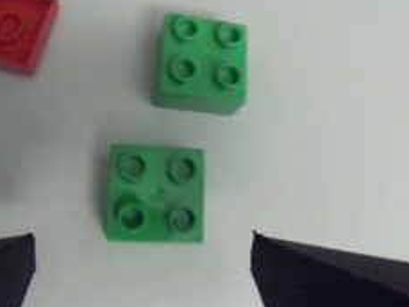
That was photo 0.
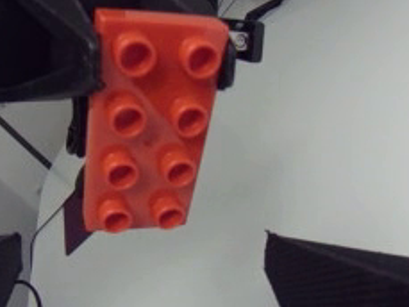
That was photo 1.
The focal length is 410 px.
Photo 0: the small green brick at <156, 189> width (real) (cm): 3.1
